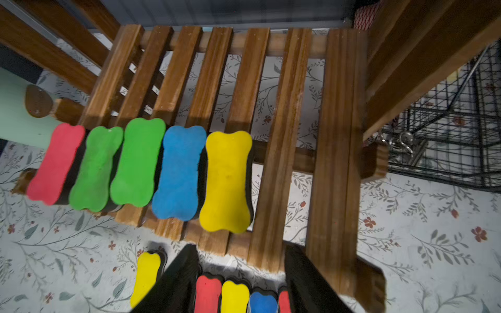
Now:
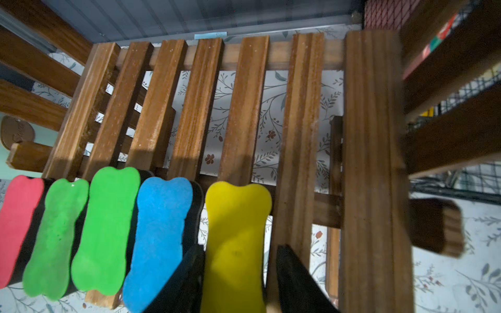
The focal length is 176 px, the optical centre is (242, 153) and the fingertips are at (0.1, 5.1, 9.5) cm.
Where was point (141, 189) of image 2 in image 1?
[166, 133]
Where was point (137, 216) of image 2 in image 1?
[163, 152]
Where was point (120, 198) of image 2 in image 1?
[149, 140]
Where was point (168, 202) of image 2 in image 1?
[188, 142]
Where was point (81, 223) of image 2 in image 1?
[117, 157]
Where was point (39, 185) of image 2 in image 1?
[80, 131]
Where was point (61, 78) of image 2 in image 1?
[95, 49]
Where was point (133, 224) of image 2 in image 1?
[159, 158]
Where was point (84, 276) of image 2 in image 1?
[121, 194]
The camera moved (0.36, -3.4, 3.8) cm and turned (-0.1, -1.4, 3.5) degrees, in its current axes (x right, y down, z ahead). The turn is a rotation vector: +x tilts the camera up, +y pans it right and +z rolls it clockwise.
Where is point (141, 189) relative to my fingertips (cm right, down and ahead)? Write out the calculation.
Match in image 1: (166, 133)
Lens distortion: small, but non-square pixels can throw off triangulation
Depth ≈ 11.6 cm
Right of the camera ≈ -6.6 cm
Down from the camera ≈ 2.2 cm
From the fingertips = (right, down, depth) - fingertips = (-6.6, 2.2, 11.6) - (0.1, 5.1, 9.5) = (-6.7, -2.9, 2.1) cm
Between the fingers? no
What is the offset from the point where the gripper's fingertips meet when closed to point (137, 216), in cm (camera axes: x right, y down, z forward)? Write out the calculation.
Match in image 1: (163, 152)
Lens distortion: small, but non-square pixels can throw off triangulation
Depth ≈ 11.5 cm
Right of the camera ≈ -6.9 cm
Down from the camera ≈ 3.8 cm
From the fingertips = (right, down, depth) - fingertips = (-6.9, 3.8, 11.5) - (0.1, 5.1, 9.5) = (-7.0, -1.3, 2.0) cm
Between the fingers? no
